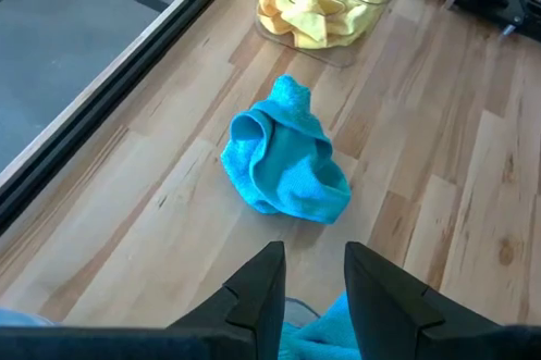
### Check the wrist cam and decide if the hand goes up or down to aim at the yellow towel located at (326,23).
Up.

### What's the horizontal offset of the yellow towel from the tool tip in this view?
Right by 3.8 cm.

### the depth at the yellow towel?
Approx. 43.9 cm.

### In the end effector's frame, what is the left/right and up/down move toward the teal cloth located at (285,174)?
Left by 1.2 cm, down by 3.8 cm.

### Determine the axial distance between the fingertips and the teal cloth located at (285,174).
Approx. 22.9 cm.

